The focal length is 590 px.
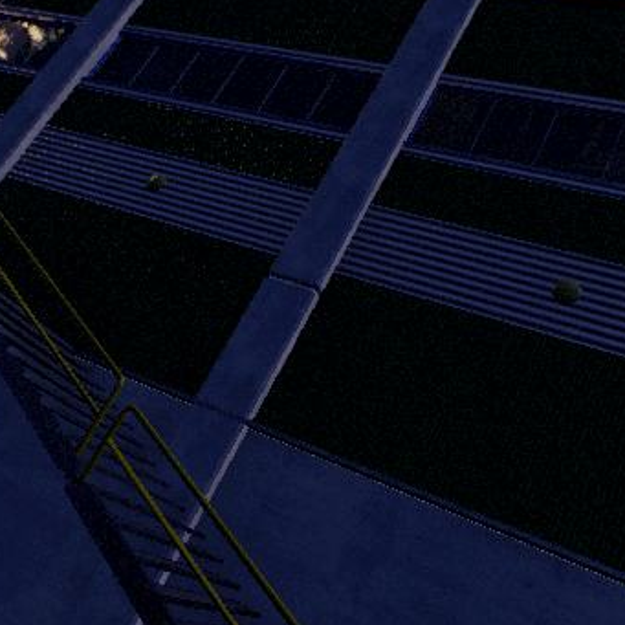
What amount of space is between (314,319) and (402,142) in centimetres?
387

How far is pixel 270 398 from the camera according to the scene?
9.12m

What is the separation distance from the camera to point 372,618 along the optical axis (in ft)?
23.1

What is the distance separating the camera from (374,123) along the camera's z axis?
1132cm

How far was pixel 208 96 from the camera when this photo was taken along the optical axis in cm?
1348

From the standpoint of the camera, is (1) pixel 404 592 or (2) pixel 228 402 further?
(2) pixel 228 402

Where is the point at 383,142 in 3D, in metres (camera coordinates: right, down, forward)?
(1.33, -2.98, 11.02)

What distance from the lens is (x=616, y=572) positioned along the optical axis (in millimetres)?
6374

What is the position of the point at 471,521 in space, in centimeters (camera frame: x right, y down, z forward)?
(213, 279, 737)

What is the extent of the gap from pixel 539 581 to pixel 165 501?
196 inches

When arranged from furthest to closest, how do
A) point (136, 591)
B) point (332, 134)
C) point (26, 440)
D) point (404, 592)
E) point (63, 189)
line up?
point (63, 189) → point (332, 134) → point (26, 440) → point (404, 592) → point (136, 591)

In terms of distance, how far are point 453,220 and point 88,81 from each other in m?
9.40

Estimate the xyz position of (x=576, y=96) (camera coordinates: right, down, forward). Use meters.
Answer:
(4.72, -3.76, 10.73)

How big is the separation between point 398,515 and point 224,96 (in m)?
9.68

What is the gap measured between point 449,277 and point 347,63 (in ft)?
18.6

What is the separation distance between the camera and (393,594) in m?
7.13

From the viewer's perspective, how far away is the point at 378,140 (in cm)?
1108

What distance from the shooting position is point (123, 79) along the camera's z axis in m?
14.5

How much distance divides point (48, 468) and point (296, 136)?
294 inches

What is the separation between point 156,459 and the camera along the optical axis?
9077 millimetres

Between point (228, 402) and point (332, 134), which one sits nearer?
point (228, 402)

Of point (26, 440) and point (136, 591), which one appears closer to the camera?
point (136, 591)

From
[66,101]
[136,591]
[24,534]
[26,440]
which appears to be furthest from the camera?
[66,101]
